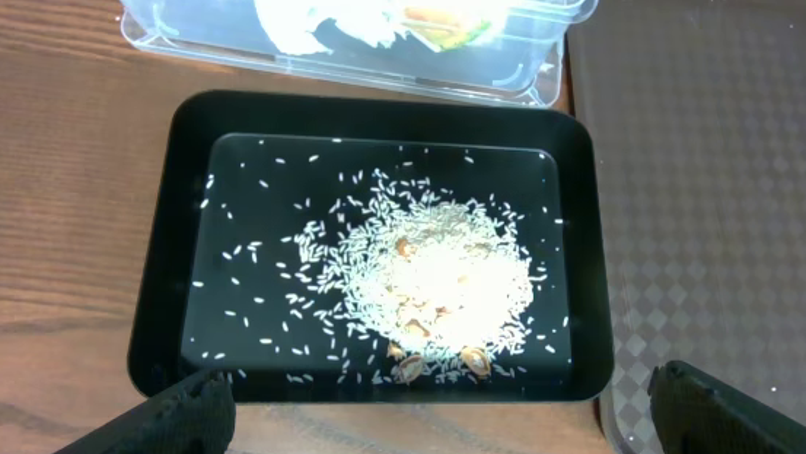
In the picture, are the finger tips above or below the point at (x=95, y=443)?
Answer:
The finger tips appear above the point at (x=95, y=443) in the picture.
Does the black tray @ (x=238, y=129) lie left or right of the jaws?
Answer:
From what I can see, left.
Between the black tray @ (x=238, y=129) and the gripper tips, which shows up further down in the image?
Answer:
In the image, the gripper tips appear further down.
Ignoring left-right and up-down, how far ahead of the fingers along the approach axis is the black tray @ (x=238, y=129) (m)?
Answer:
0.251 m along the approach axis.
